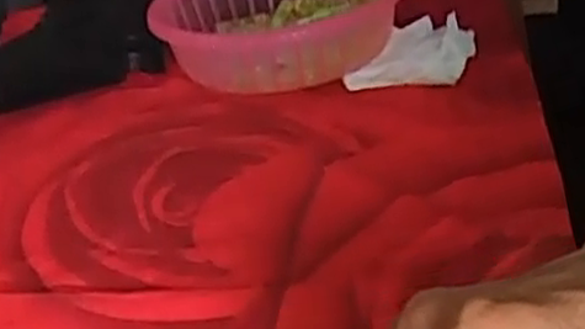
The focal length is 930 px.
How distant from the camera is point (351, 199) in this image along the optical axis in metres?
0.464

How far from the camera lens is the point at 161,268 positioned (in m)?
0.434

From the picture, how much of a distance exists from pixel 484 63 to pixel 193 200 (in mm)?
226

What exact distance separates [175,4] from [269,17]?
71 millimetres

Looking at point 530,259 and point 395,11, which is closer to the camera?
point 530,259

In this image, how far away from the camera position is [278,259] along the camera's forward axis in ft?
1.416

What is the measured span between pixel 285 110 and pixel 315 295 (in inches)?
7.29

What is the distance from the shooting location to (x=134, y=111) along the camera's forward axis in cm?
58.1

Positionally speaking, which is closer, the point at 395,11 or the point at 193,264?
the point at 193,264

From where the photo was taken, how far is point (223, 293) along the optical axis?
40.8 cm

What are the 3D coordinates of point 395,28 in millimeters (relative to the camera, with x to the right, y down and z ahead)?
(72, -94, 638)

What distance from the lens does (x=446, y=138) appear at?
520mm

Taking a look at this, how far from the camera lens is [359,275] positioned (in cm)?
41.2

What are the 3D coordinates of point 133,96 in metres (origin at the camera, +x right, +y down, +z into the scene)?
(-0.102, -0.044, 0.599)

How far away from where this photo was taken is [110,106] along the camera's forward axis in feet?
1.935

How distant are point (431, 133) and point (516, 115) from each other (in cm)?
5.3

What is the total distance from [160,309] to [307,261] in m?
0.073

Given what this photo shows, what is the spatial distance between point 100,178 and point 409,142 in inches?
6.83

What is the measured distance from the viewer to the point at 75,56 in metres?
0.615

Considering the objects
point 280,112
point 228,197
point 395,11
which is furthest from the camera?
point 395,11

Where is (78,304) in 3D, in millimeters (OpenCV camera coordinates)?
(-93, 61, 407)

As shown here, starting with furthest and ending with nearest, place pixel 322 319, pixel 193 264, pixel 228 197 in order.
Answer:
1. pixel 228 197
2. pixel 193 264
3. pixel 322 319

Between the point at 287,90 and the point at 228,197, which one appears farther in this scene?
the point at 287,90
